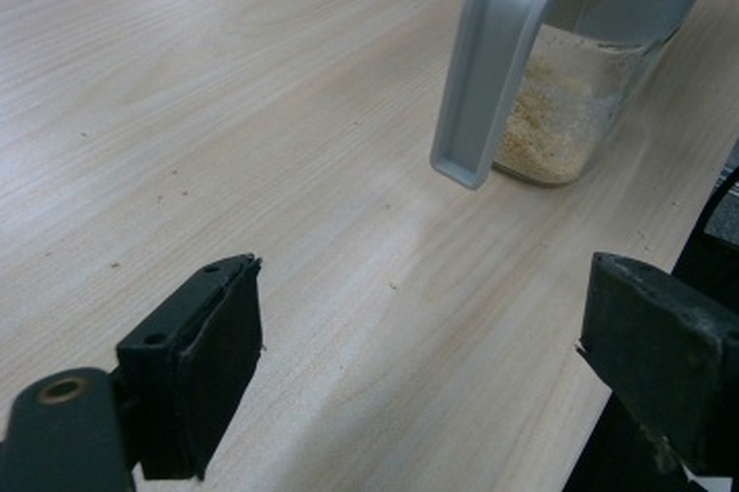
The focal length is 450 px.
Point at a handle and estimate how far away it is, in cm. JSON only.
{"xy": [501, 23], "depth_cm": 12.5}
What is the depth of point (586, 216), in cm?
19.0
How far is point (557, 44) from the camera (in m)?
0.147
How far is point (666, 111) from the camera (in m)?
0.236
